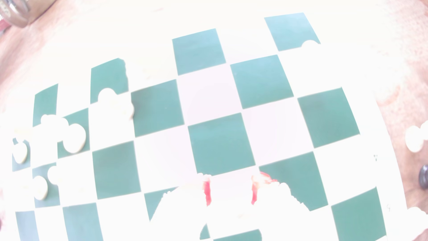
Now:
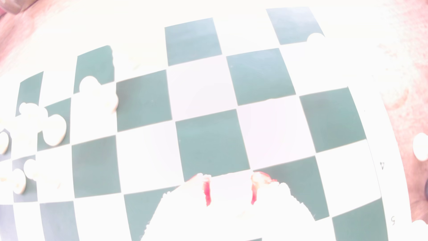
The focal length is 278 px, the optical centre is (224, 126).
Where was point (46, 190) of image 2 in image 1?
[69, 194]
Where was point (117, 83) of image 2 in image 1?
[131, 93]
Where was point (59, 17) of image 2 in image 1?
[68, 31]
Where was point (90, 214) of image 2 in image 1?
[113, 213]
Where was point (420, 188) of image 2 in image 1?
[413, 177]
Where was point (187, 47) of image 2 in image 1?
[194, 57]
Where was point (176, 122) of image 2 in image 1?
[188, 127]
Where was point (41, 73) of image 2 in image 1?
[56, 85]
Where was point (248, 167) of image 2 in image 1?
[253, 164]
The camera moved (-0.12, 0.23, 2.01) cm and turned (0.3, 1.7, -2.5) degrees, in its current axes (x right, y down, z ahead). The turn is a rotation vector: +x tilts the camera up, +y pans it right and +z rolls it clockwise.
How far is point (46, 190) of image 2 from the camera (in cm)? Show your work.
In image 1: (69, 194)
Lens distortion: too large to triangulate
Depth ~ 14.9 cm
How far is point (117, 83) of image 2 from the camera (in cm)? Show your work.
In image 1: (131, 93)
Lens distortion: too large to triangulate
Depth ~ 17.4 cm
